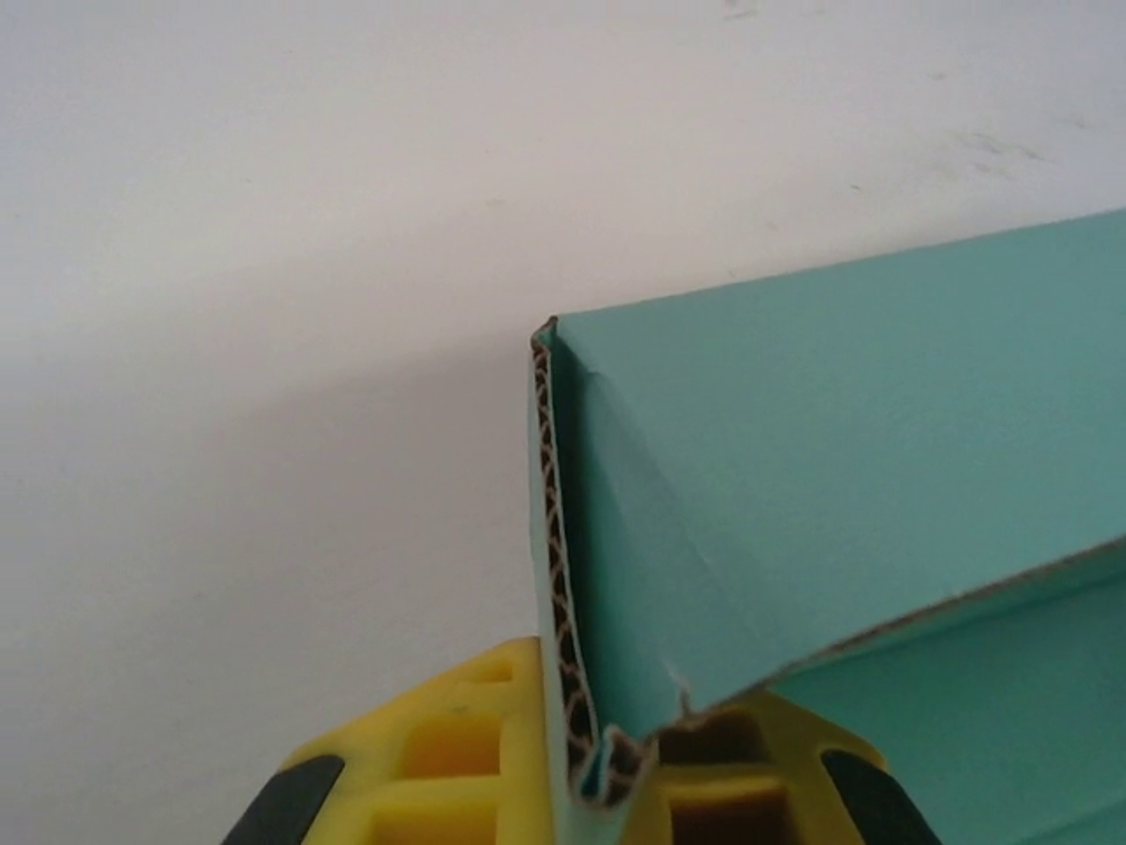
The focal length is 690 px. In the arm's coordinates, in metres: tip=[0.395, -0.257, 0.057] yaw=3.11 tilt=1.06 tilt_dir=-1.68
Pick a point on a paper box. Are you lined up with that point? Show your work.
Paper box: at (739, 511)
Where the gripper would land if lowered straight down: (571, 678)
Offset right in the image ~ 0.017 m
Offset up in the image ~ 0.015 m
Image right, in the arm's axes = (cos(yaw), sin(yaw)) = (cos(3.11), sin(3.11)) = (-1.000, 0.032)
Image up, in the arm's axes = (-sin(yaw), cos(yaw)) = (-0.032, -1.000)
Move = offset right * image right + offset up * image up = 0.017 * (-1.000, 0.032) + 0.015 * (-0.032, -1.000) = (-0.017, -0.014) m
Goal = tip + move = (0.395, -0.257) + (-0.017, -0.014) = (0.378, -0.271) m
Length of the move = sqrt((-0.017)**2 + (-0.014)**2) = 0.022 m
Lined up (within 0.02 m)? 0.022 >= 0.02, so no
